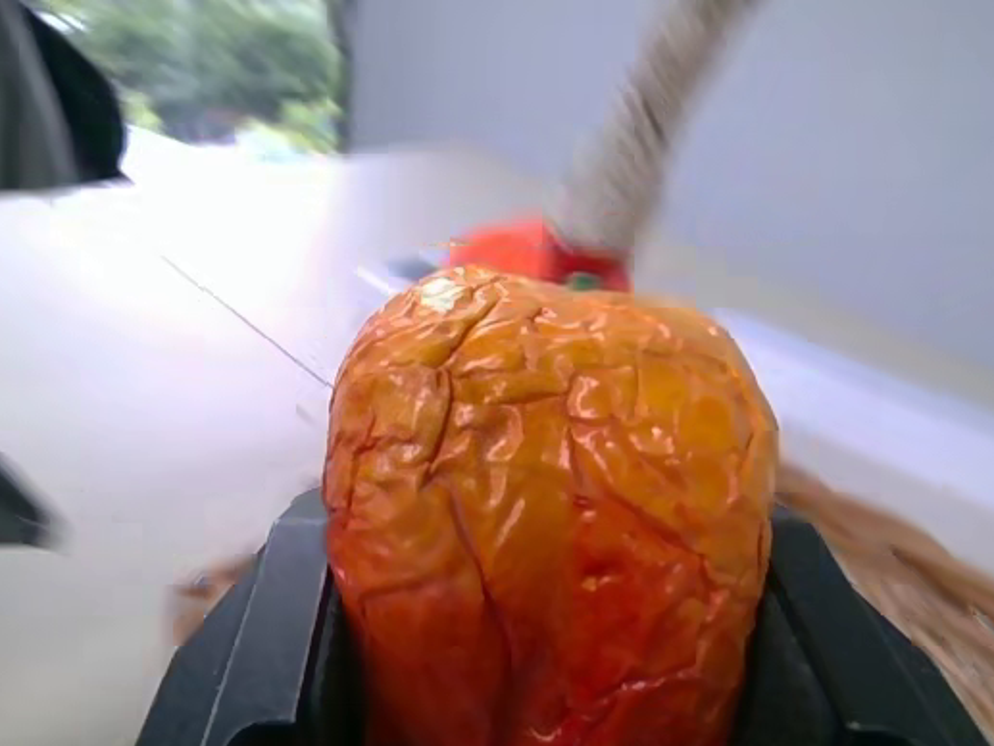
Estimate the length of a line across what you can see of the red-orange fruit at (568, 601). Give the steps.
Real size ≈ 3.7 cm
Edges: (335, 580), (754, 618)
Size in pixels = √((754 − 335)² + (618 − 580)²) = 421 px
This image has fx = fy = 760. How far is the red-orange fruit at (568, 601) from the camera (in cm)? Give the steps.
Depth = focal length × real size / size in pixels = 760 × 3.7 / 421 = 6.7 cm
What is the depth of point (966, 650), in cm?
19.6
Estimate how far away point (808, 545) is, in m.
0.073
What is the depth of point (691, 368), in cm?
7.2
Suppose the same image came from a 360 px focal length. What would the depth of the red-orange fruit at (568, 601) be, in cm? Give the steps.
Depth = focal length × real size / size in pixels = 360 × 3.7 / 421 = 3.2 cm
